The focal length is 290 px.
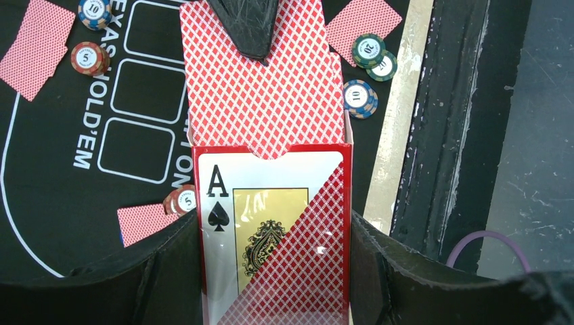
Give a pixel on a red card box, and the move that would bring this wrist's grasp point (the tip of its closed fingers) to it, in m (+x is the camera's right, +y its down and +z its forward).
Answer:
[271,230], offset (0.000, 0.002, -0.031)

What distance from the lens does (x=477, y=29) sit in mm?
356

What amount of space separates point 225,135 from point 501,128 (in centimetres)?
36.8

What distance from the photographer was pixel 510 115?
35.1 centimetres

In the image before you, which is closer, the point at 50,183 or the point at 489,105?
the point at 489,105

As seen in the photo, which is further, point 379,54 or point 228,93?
point 379,54

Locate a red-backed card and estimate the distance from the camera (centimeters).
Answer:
(263, 95), 11.8 centimeters

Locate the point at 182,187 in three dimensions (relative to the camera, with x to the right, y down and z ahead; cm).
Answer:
(-13.4, 2.8, 35.5)

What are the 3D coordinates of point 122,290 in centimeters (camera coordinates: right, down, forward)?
(-3.8, 2.8, 6.4)

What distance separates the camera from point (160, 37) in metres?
0.374

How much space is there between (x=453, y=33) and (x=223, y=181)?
1.226ft

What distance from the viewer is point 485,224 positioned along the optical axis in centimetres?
35.0

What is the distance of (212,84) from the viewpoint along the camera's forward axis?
119mm

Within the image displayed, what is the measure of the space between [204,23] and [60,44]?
1.244 ft

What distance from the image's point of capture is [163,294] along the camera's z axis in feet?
0.280

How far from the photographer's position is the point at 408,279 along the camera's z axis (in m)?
0.065

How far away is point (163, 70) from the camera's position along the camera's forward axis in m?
0.373

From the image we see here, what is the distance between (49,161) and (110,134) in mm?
89

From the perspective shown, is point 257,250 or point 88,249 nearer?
point 257,250
